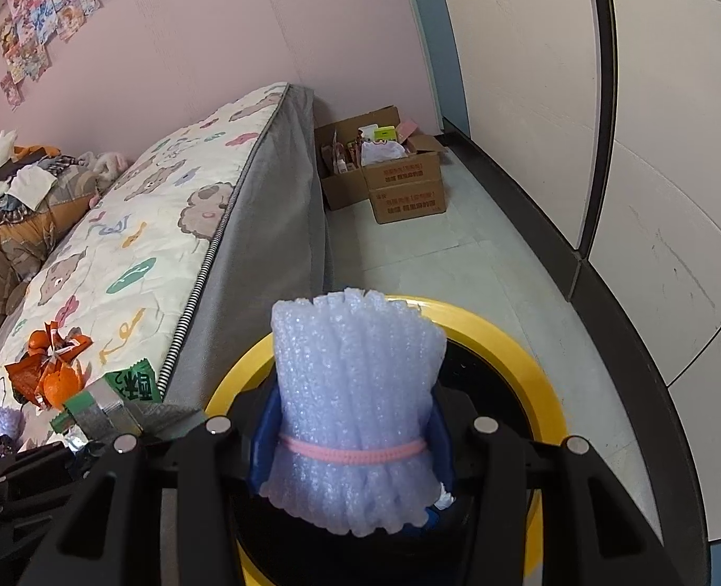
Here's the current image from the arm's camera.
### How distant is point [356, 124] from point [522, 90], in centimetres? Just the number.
96.9

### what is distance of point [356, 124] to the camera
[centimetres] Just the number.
144.5

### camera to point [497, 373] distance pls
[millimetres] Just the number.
229

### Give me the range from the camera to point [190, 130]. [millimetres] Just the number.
1153

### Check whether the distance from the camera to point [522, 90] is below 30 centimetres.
no

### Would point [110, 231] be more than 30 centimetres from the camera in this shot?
yes

